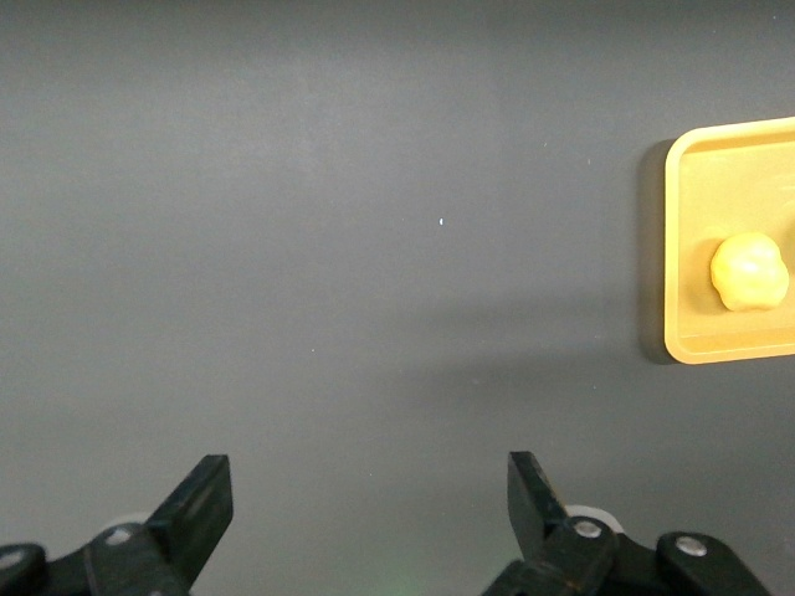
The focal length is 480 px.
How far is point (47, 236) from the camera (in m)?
0.57
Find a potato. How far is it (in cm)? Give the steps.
Position in the image: (749, 271)
Edge pixels: (750, 232), (750, 311)
Size in pixels = 311 - 232 = 79 px
Physical size ≈ 8.6 cm
Depth = focal length * physical size / size in pixels = 480 * 8.6 / 79 = 52.3 cm
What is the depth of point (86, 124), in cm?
53.8
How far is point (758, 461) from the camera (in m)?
0.61
